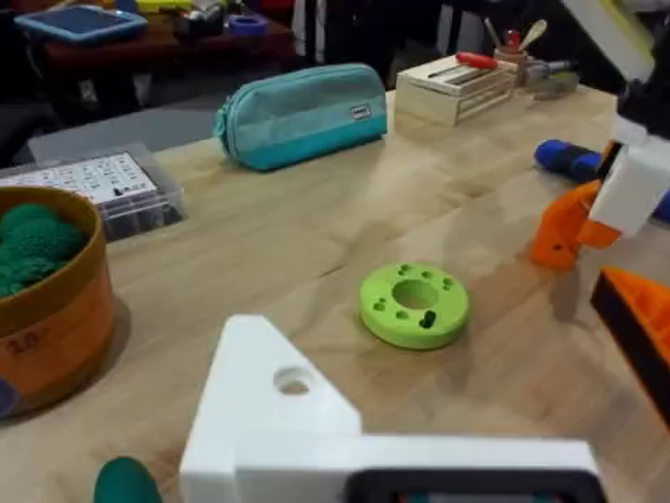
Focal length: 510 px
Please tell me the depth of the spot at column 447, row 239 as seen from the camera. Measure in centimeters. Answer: 50.8 cm
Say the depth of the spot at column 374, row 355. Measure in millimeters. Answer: 379 mm
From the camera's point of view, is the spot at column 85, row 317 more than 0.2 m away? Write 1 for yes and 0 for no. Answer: 1
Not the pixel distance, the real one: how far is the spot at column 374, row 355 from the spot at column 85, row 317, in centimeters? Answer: 19.7 cm
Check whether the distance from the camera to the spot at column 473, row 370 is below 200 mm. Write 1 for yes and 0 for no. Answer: 0
